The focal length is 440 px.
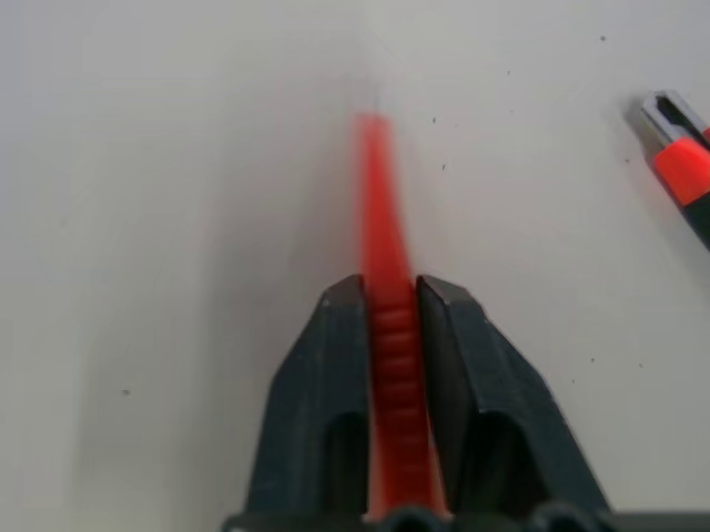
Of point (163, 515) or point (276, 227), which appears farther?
point (276, 227)

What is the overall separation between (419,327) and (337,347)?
2.5 centimetres

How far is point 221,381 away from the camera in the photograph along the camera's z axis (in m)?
0.089

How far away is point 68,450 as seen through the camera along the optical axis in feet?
0.271

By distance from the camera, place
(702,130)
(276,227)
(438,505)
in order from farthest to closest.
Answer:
(702,130)
(276,227)
(438,505)

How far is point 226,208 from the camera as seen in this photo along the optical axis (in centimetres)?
10.3

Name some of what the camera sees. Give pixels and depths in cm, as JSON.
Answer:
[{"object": "tester screwdriver", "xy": [391, 333], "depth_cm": 8.8}]

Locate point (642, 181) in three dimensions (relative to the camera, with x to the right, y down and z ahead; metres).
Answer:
(0.081, -0.025, 0.121)

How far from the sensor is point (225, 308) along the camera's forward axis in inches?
3.73

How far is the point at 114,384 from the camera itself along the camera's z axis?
0.088 m

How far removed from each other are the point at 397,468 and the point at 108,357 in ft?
0.203

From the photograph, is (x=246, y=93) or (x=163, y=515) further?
(x=246, y=93)

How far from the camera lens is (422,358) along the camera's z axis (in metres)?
0.087

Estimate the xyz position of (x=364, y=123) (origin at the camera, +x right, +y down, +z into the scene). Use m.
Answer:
(0.003, -0.038, 0.114)

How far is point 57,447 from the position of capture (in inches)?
3.25

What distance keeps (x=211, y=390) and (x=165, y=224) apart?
0.039 meters

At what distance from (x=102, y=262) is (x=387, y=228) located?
0.208 ft

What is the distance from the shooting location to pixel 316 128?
0.112 m
